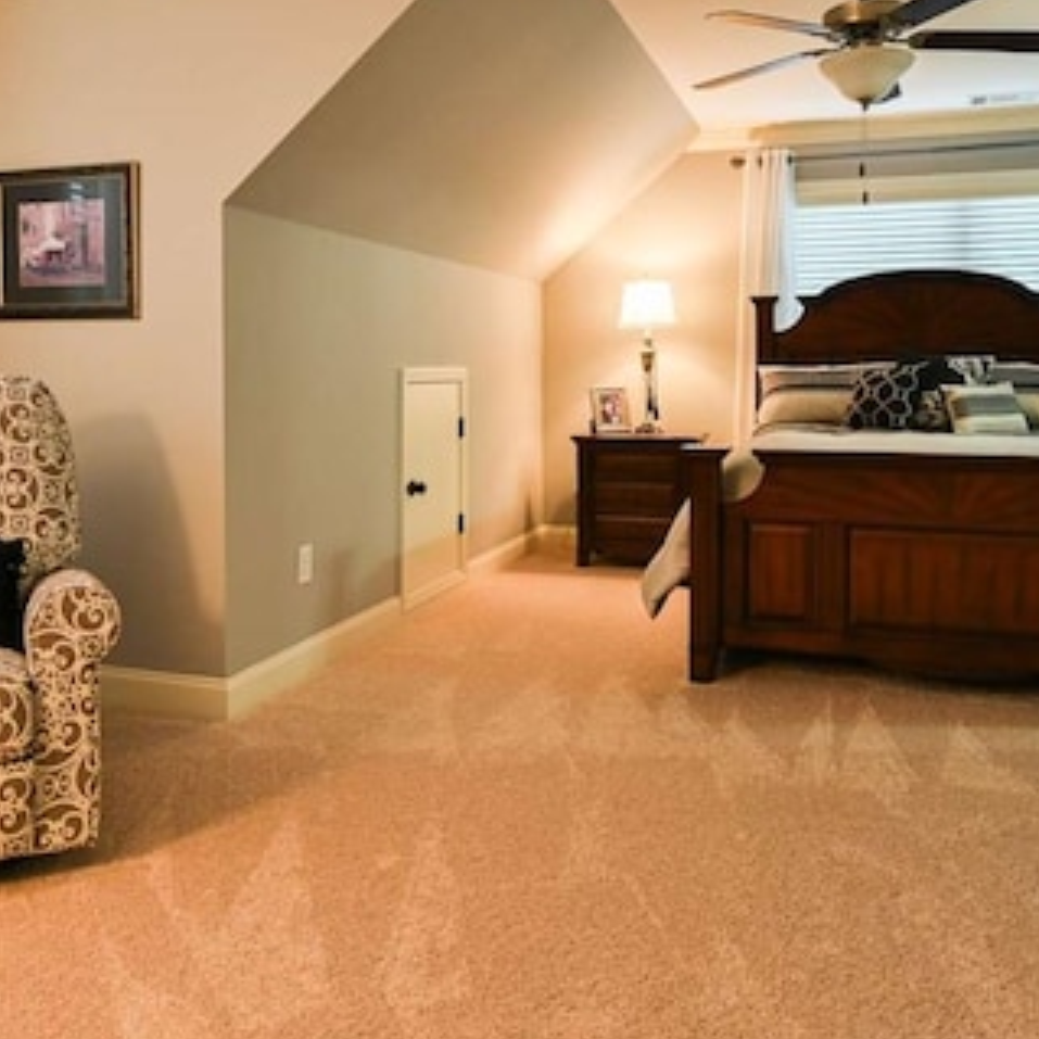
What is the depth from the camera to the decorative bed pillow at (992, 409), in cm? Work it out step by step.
Opposite edges: (947, 411), (1023, 409)
True size parallel to the image plane: about 31.7 cm
Size in the image = sqrt((1023 - 947)^2 + (411 - 409)^2) = 76 px
Focal length: about 990 px
Depth = focal length * true size / size in the image = 990 * 31.7 / 76 = 412.9 cm
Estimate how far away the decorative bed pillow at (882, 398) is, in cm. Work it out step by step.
Opposite edges: (852, 395), (918, 395)
True size parallel to the image plane: about 29.2 cm
Size in the image = 918 - 852 = 66 px
Depth = focal length * true size / size in the image = 990 * 29.2 / 66 = 438.0 cm
